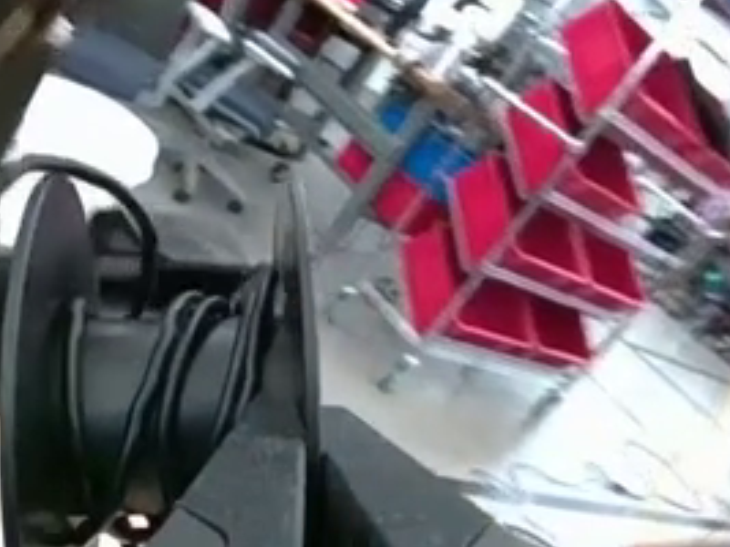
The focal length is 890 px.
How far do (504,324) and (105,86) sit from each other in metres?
1.779

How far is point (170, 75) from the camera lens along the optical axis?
321.4 cm

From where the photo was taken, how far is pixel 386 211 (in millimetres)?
3694

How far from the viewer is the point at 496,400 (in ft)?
12.973

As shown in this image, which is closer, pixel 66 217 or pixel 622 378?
pixel 66 217

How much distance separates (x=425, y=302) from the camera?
11.191ft

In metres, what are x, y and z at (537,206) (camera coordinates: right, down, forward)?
(0.590, -0.236, 3.267)

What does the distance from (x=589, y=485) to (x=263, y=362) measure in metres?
3.889

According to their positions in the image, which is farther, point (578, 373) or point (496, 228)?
point (578, 373)

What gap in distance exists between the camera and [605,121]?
10.312ft

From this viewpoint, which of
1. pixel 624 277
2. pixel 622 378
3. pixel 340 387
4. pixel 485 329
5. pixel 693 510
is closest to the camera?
pixel 340 387

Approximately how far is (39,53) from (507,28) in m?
3.581

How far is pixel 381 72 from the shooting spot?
12.486ft

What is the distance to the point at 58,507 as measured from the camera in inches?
4.46

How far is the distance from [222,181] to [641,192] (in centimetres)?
172.2

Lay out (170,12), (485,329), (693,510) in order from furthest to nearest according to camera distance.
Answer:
(693,510), (485,329), (170,12)

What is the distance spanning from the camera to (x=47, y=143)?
5.463 ft

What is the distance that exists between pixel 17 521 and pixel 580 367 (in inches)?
153.64

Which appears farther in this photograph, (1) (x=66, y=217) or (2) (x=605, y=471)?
(2) (x=605, y=471)

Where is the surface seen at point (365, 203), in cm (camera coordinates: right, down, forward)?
(-1.5, -28.7, 371.0)

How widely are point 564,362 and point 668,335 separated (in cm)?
222.5

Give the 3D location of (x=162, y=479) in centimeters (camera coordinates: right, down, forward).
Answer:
(-2.8, 2.8, 11.7)

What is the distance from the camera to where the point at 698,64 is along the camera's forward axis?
352.7 centimetres
